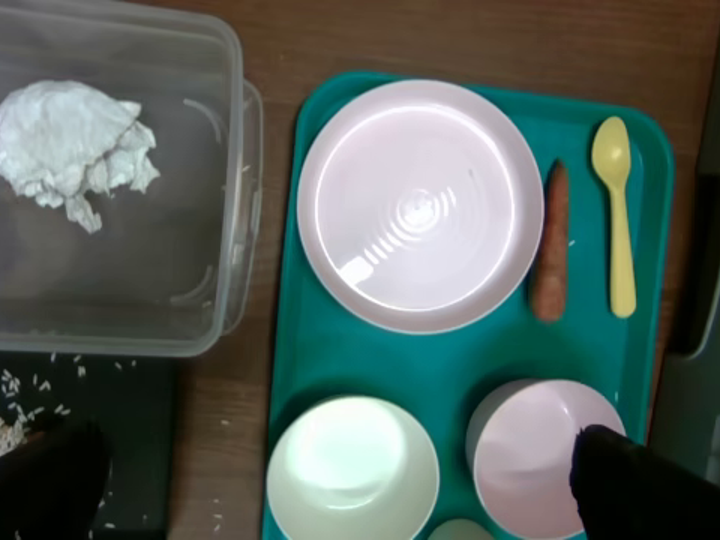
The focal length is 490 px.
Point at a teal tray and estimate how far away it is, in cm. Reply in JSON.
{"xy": [435, 374], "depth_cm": 38.7}
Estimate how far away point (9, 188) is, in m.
0.34
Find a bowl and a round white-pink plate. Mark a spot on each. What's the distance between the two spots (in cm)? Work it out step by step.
Bowl: at (351, 467), depth ≈ 37.5 cm
Round white-pink plate: at (422, 189), depth ≈ 37.2 cm
Gap in the image plane ≈ 22.0 cm
Depth gap = 37.5 - 37.2 = 0.3 cm
Distance = sqrt(gap in the image plane^2 + depth gap^2) = sqrt(22.0^2 + 0.3^2) = 22.0 cm
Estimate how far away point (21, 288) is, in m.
0.35
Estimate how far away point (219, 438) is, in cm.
37.2
